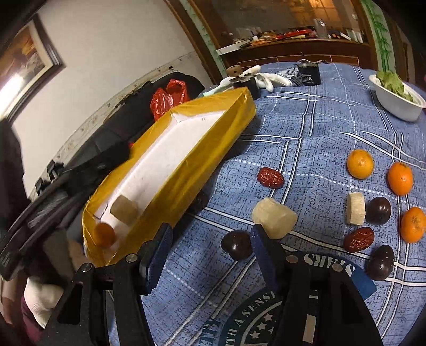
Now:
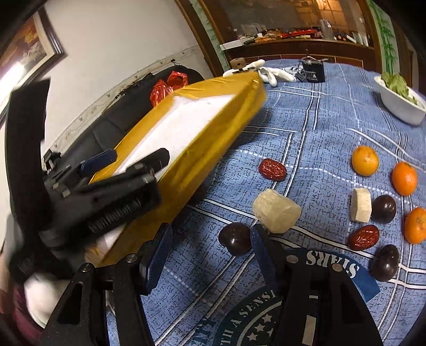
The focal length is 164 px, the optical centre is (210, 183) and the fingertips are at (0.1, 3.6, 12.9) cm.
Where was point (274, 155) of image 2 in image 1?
[272, 163]
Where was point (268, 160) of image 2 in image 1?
[266, 169]
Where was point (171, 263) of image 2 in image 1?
[177, 269]
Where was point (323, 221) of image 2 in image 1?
[319, 225]
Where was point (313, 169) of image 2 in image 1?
[309, 176]
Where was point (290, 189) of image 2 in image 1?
[288, 196]
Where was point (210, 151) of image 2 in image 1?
[207, 160]
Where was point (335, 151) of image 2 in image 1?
[331, 155]
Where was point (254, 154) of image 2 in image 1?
[252, 163]
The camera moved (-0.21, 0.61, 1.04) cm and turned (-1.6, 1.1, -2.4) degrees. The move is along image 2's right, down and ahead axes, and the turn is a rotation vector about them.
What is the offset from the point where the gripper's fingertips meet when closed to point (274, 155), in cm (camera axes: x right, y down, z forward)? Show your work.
Match in image 1: (272, 163)
Lens distortion: small
With the camera's turn undone = (272, 163) rotated by (1.6, -1.1, 2.4) degrees = (270, 161)
Shift in y = 161 - 155 = 6 px, too small to triangulate
Depth by eye ≈ 17.0 cm
Right of the camera ≈ 7.2 cm
Down from the camera ≈ -3.2 cm
From the fingertips = (right, down, depth) - fingertips = (7.2, -3.2, 17.0) - (0.1, 3.6, 12.9) = (7.1, -6.8, 4.1) cm
Between the fingers? no
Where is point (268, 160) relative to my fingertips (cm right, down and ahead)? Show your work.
Match in image 1: (266, 169)
Lens distortion: small
With the camera's turn undone = (266, 169) rotated by (1.6, -1.1, 2.4) degrees = (263, 167)
Shift in y = 167 - 160 = 7 px, too small to triangulate
Depth by eye ≈ 16.1 cm
Right of the camera ≈ 6.1 cm
Down from the camera ≈ -2.4 cm
From the fingertips = (right, down, depth) - fingertips = (6.1, -2.4, 16.1) - (0.1, 3.6, 12.9) = (6.0, -6.0, 3.2) cm
Between the fingers? no
